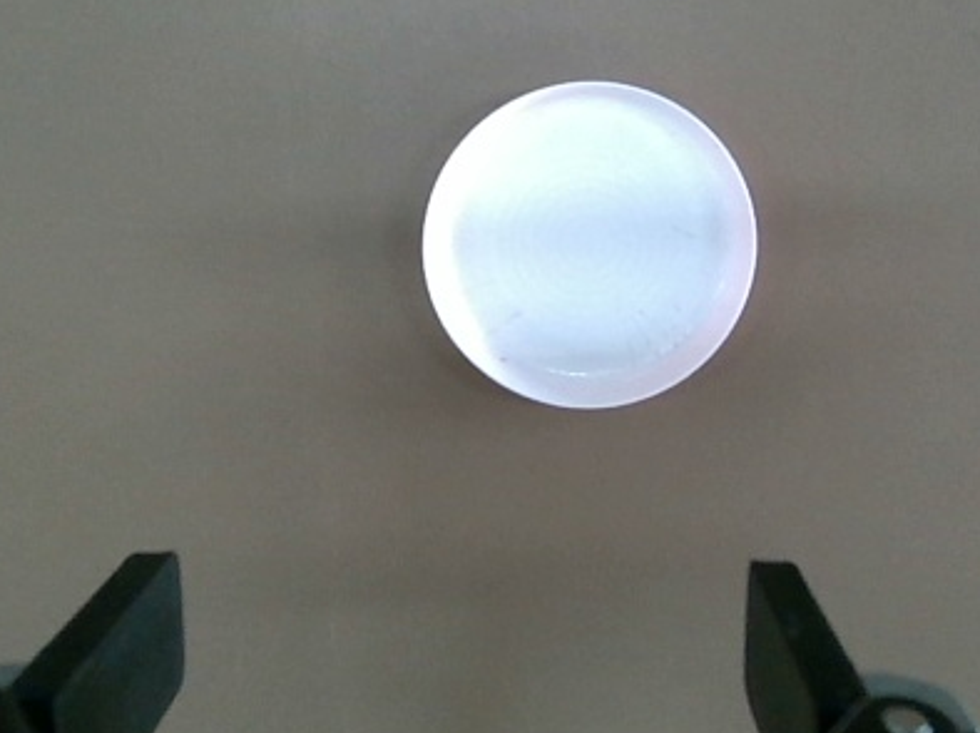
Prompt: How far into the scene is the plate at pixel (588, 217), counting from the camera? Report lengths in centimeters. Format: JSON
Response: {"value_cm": 54.5}

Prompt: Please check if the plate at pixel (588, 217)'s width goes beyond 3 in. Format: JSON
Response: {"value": true}

